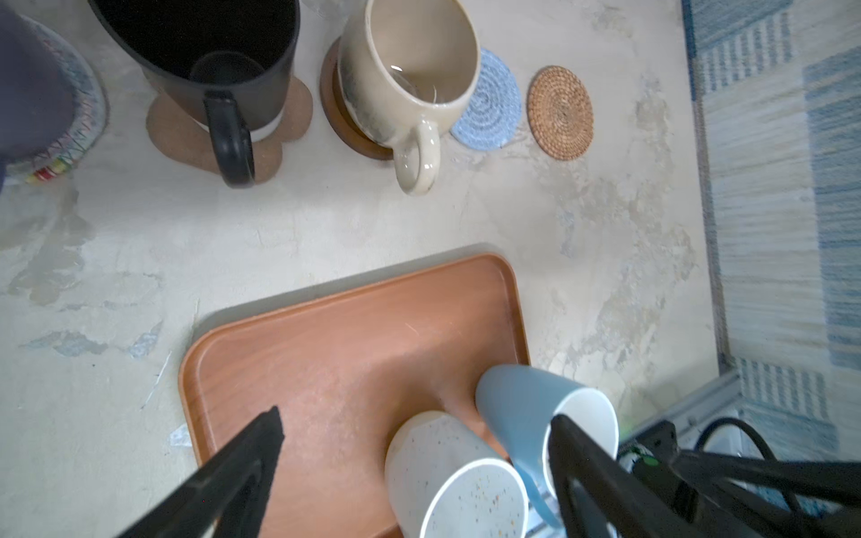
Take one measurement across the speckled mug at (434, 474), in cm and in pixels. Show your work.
True size ≈ 10.4 cm
Edges: (385, 474), (518, 474)
Size in the image = 518 - 385 = 133 px
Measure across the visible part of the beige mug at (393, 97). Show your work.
True size ≈ 9.2 cm
Edges: (343, 97), (471, 97)
Size in the image = 471 - 343 = 128 px
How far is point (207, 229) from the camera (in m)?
0.234
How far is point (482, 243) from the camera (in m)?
0.329
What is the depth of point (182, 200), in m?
0.228
